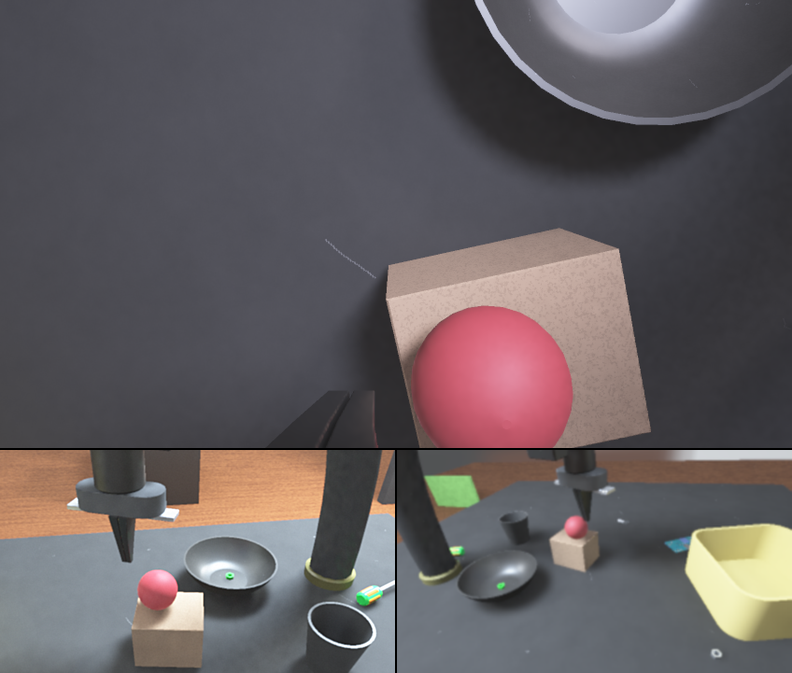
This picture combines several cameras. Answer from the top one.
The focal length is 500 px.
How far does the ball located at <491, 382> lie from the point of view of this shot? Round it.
In this image, the depth of the ball located at <491, 382> is roughly 14 cm.
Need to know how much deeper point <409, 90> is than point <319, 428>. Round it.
Depth-wise, point <409, 90> exceeds point <319, 428> by 16 cm.
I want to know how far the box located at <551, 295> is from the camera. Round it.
The range from the camera to the box located at <551, 295> is 19 cm.
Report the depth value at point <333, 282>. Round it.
Point <333, 282> appears at a camera distance of 26 cm.
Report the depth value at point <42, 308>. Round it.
Along the camera's viewing axis, point <42, 308> is 27 cm out.
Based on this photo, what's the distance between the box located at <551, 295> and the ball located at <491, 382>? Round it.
A string stretched from the box located at <551, 295> to the ball located at <491, 382> would measure 6 cm.
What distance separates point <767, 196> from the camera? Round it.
Looking through the camera, point <767, 196> is about 26 cm away.
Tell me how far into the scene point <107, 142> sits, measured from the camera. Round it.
The z-distance from the camera to point <107, 142> is 26 cm.
